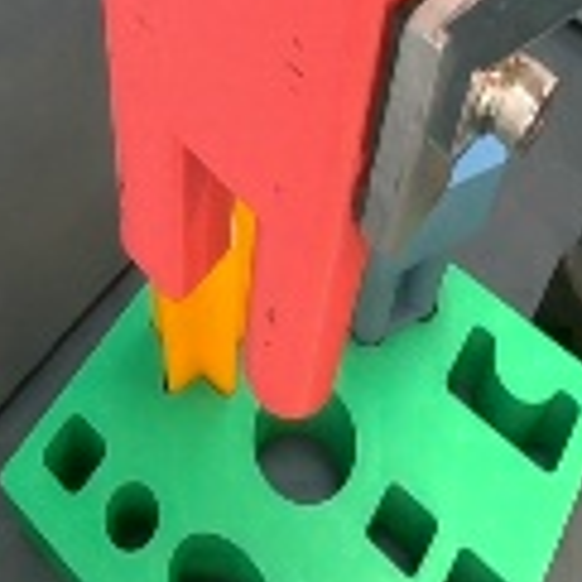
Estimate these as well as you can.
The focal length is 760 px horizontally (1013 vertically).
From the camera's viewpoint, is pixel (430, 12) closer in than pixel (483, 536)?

yes

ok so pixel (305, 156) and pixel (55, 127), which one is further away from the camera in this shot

My answer is pixel (55, 127).

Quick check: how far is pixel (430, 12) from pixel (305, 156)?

Straight line: 3.3 cm.

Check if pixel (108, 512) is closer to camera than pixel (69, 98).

yes

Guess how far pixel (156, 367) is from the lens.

Maybe 40.4 cm.

